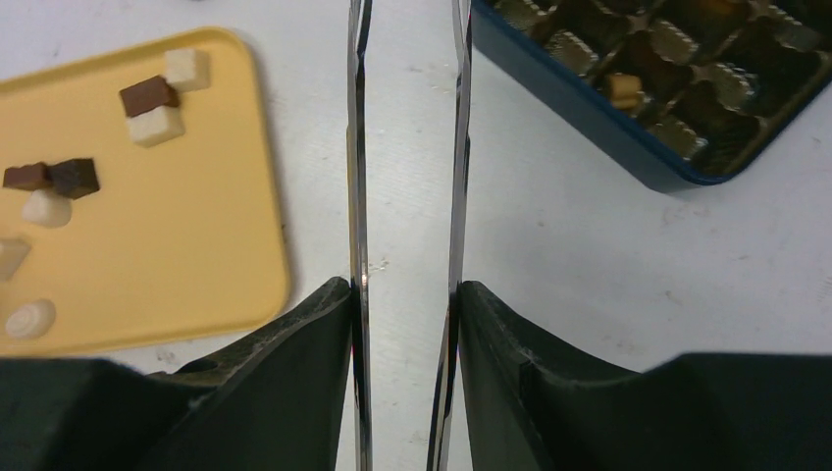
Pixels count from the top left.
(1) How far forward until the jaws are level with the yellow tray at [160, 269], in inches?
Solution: 4 in.
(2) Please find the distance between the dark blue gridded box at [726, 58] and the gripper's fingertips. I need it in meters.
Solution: 0.25 m.
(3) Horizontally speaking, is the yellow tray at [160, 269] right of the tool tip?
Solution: Nope.
